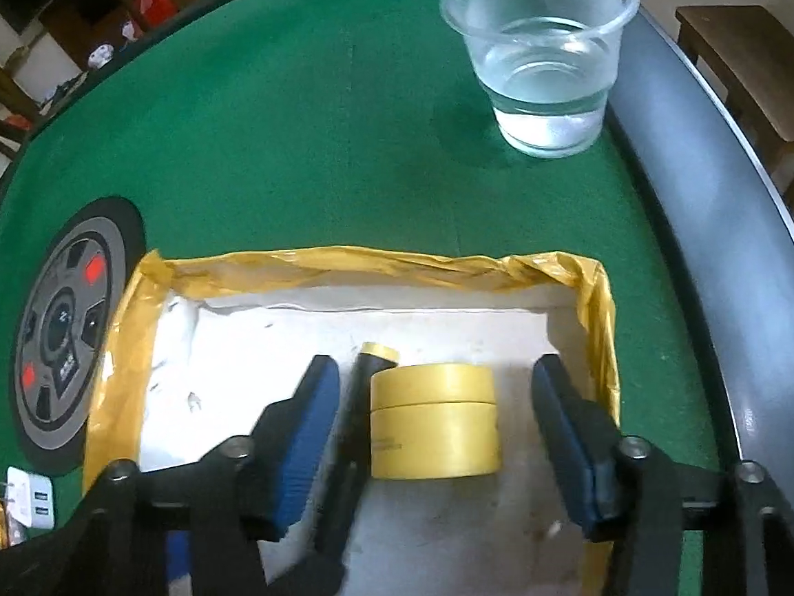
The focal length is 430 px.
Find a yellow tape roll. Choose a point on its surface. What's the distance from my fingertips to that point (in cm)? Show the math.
Where the fingertips would meet: pixel (433, 382), depth ≈ 12.9 cm
Yellow tape roll: pixel (433, 416), depth ≈ 9.7 cm
Ahead = object depth − fingertip depth = 9.7 − 12.9 = -3.2 cm
Right of the fingertips ≈ 0.0 cm
Down from the fingertips ≈ -0.1 cm
Distance = √(ahead² + right² + down²) = √((-3.2)² + 0.0² + (-0.1)²) = 3.2 cm
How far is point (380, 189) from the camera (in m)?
0.21
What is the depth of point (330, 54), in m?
0.28
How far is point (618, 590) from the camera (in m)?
0.04
